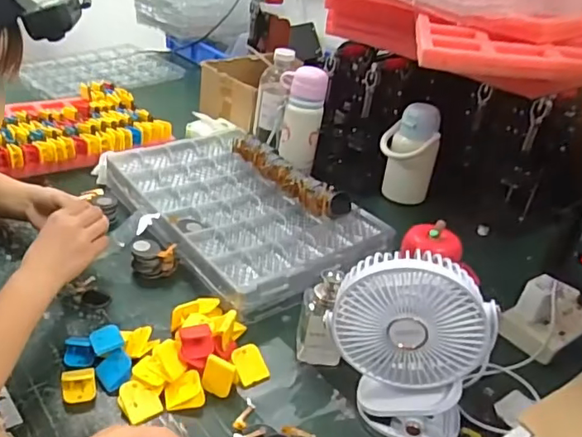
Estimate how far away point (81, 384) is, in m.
0.602
